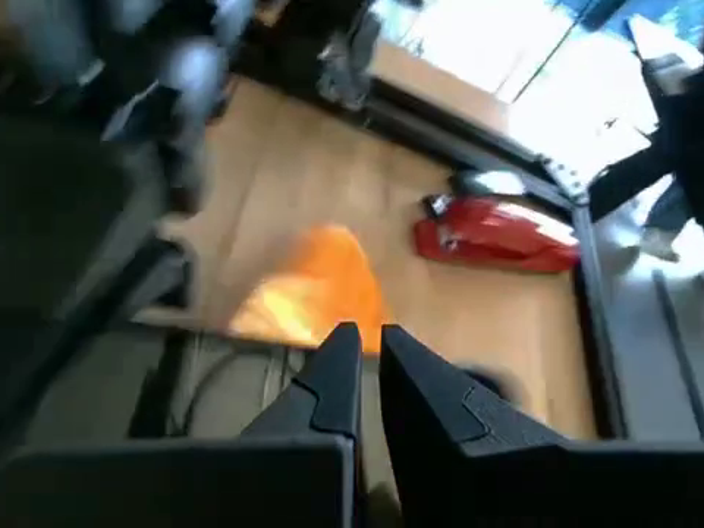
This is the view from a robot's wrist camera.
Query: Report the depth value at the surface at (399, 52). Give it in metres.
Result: Roughly 0.605 metres.
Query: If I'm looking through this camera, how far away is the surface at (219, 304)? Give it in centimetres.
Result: That's 34.9 centimetres.
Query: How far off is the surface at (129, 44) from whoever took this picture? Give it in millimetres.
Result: Its depth is about 130 millimetres.
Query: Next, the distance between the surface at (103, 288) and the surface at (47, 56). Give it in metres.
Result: 0.055 metres or so.
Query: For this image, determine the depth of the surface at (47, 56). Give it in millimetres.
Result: About 102 millimetres.
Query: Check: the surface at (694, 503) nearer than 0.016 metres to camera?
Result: No.
